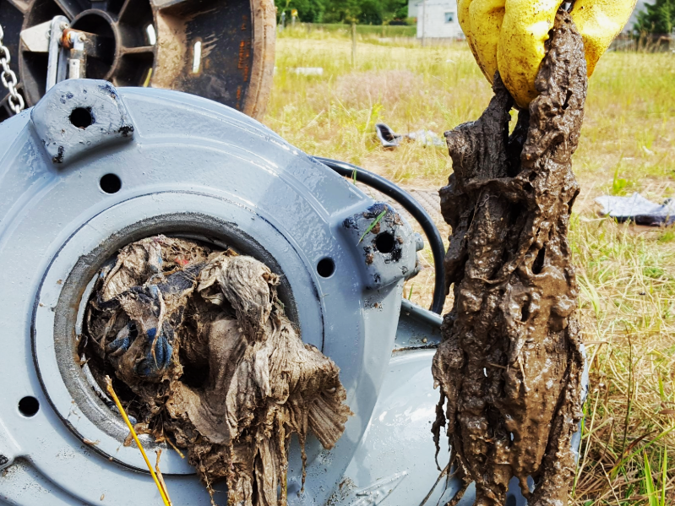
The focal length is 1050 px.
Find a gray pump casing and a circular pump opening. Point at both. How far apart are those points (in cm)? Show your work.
Gray pump casing: pixel (71, 450), depth ≈ 80.8 cm
Circular pump opening: pixel (145, 333), depth ≈ 80.6 cm
Difference across the image ≈ 10.7 cm
Depth difference = 80.8 − 80.6 = 0.2 cm
Distance = √(difference across the image² + depth difference²) = √(10.7² + 0.2²) = 10.7 cm
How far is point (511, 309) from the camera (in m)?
0.712
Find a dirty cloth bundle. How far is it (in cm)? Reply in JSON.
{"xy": [216, 381], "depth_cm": 84.0}
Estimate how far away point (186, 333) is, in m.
0.842
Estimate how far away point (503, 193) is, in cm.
71.7
